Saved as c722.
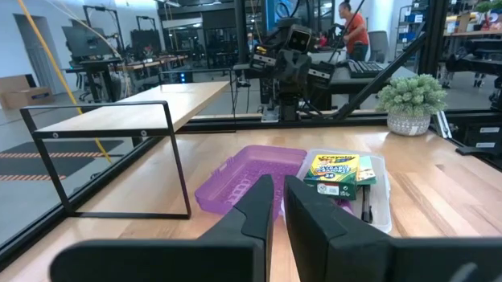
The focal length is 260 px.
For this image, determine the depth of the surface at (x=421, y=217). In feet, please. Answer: 1.1 ft.
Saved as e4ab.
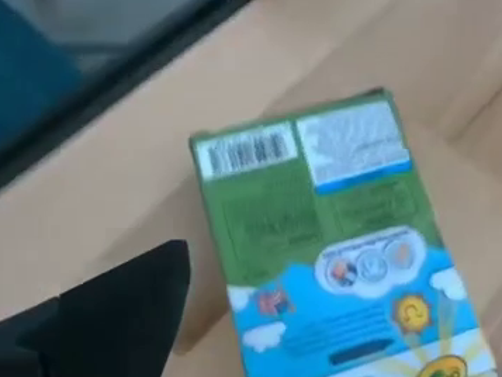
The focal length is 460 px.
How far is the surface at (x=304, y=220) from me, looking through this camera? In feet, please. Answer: 0.5 ft.
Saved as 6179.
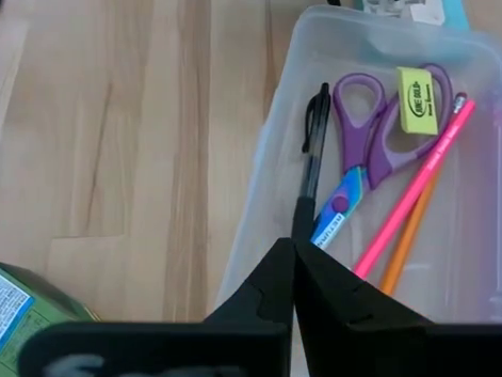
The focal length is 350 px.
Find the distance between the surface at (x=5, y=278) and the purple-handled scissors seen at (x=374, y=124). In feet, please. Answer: 0.7 ft.
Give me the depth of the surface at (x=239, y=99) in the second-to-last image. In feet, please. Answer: 0.6 ft.
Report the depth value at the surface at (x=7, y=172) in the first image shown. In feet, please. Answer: 8.5 ft.
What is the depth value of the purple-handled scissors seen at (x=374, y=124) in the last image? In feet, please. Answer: 0.7 ft.
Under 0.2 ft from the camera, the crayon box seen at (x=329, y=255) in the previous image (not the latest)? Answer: No.
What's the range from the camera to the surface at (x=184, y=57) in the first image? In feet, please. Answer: 12.9 ft.
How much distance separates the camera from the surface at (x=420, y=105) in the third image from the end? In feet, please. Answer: 1.9 ft.
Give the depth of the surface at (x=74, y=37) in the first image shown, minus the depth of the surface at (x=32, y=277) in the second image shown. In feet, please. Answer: 10.7 ft.
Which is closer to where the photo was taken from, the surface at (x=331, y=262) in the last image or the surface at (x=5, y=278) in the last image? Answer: The surface at (x=331, y=262) in the last image.
